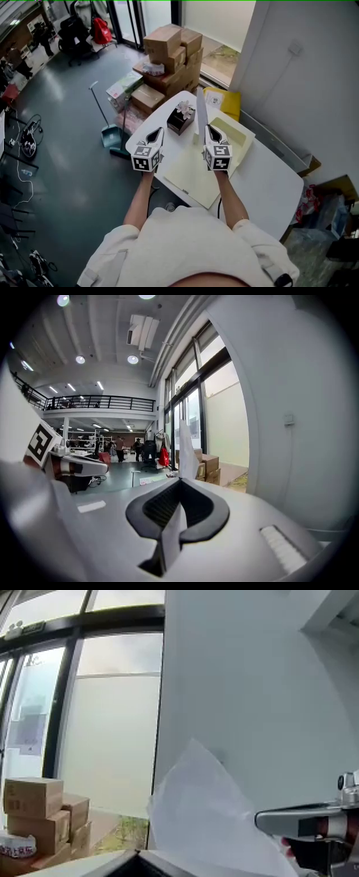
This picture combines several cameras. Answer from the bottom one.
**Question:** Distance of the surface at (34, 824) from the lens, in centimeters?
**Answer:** Estimated at 53.8 centimeters.

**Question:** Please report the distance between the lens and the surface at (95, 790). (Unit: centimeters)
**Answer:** Somewhere near 127.3 centimeters.

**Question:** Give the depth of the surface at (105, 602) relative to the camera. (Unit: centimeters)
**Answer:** The surface at (105, 602) sits about 178.6 centimeters away.

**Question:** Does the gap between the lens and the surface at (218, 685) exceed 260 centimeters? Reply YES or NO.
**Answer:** NO

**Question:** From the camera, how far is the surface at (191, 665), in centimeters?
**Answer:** Close to 123.2 centimeters.

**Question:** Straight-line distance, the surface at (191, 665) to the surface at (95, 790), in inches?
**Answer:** About 47.3 inches.

